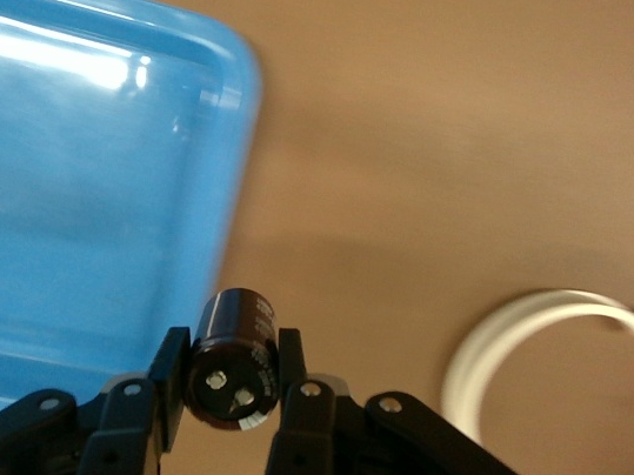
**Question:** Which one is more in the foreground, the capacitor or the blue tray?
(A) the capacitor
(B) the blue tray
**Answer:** (A) the capacitor

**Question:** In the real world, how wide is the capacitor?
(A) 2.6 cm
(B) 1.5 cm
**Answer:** (A) 2.6 cm

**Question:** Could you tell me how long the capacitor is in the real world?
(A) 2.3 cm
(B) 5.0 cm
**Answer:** (B) 5.0 cm

